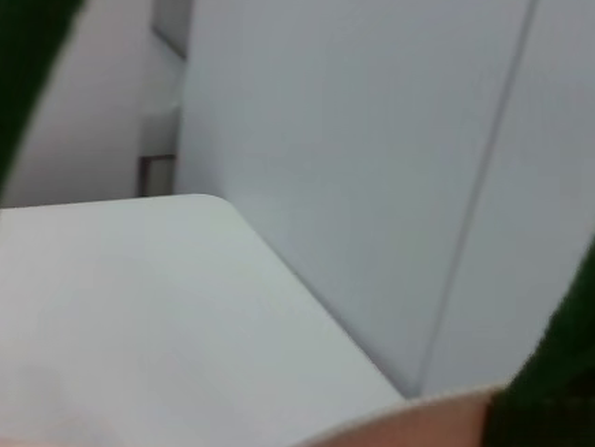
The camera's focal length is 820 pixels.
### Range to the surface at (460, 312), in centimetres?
about 52.2 centimetres

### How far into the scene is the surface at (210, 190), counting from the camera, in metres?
about 0.847 metres

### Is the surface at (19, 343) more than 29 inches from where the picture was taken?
no

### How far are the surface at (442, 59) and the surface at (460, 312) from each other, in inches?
about 6.2 inches

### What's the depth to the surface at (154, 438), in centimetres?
about 49.5 centimetres

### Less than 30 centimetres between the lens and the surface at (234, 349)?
no

